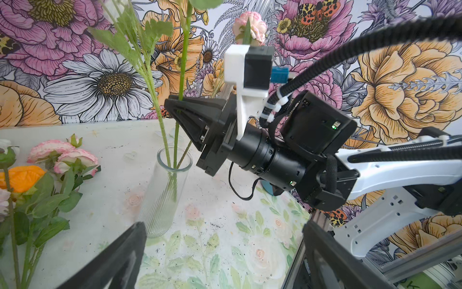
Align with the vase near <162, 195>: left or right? left
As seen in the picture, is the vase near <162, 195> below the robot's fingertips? no
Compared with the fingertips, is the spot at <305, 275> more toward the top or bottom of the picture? bottom
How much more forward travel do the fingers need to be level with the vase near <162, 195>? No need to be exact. 18 cm
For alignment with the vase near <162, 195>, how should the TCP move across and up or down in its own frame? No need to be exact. left: 12 cm / down: 15 cm
